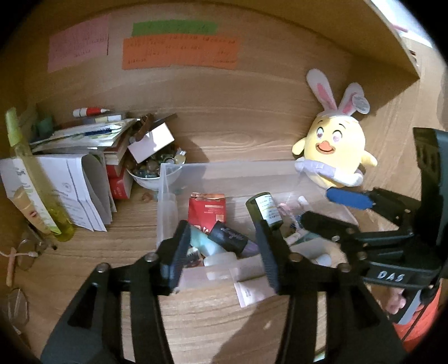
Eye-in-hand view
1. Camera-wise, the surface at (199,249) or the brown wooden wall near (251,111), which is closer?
Of the brown wooden wall near (251,111) and the surface at (199,249), the one nearer the lens is the surface at (199,249).
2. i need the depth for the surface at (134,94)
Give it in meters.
The camera sees the surface at (134,94) at a depth of 0.251 meters.
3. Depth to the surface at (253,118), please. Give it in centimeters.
From the lens, the surface at (253,118) is about 34.8 centimeters away.
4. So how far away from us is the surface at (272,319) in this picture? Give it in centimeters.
The distance from the camera to the surface at (272,319) is 14.9 centimeters.
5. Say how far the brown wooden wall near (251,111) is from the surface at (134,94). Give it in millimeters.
Going straight from the brown wooden wall near (251,111) to the surface at (134,94) covers 236 millimeters.
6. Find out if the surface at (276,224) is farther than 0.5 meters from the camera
Nope
